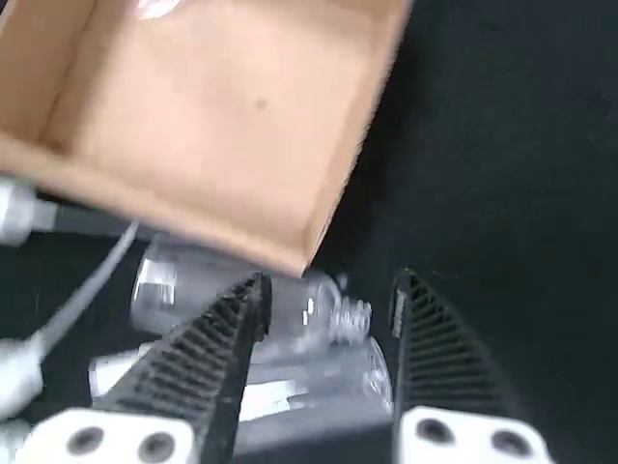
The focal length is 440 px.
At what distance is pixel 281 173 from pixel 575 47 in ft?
0.569

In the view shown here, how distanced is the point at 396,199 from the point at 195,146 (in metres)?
0.110

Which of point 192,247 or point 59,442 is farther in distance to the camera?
point 192,247

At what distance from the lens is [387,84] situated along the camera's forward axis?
236mm

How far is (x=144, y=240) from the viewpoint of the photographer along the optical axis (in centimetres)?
22.9

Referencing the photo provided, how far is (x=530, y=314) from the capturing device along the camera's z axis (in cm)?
23.7

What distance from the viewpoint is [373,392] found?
0.759 feet

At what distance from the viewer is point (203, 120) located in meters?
0.231

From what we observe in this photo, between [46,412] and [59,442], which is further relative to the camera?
[46,412]

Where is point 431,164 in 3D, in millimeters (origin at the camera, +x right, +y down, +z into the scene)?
(69, -33, 236)

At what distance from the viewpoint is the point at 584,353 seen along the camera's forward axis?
238 millimetres

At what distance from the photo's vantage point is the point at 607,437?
239 mm

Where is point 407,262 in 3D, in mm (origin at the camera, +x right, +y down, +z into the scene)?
(56, 19, 235)

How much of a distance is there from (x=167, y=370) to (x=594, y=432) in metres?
0.253

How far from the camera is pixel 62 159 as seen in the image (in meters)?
0.226

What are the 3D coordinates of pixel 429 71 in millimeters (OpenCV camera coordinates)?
(68, -84, 237)

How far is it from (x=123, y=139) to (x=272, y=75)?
85 millimetres

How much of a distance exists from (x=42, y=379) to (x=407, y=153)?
22.5cm

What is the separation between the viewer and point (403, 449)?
0.074m

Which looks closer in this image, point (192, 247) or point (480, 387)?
point (480, 387)

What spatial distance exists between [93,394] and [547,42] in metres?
0.305
